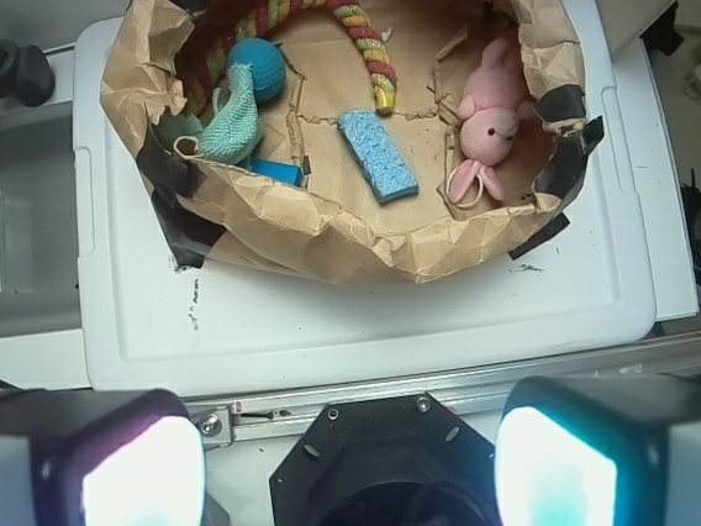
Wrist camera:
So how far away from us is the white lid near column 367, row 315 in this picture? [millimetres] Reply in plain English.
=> About 286 mm from the camera.
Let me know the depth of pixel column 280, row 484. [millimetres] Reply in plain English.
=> It's roughly 266 mm from the lens.
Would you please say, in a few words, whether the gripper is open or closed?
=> The gripper is open.
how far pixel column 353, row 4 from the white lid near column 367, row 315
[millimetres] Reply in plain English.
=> Close to 228 mm.
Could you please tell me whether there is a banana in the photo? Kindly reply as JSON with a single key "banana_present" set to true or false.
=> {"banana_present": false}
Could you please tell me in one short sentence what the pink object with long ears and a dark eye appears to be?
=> It appears to be a soft toy bunny.
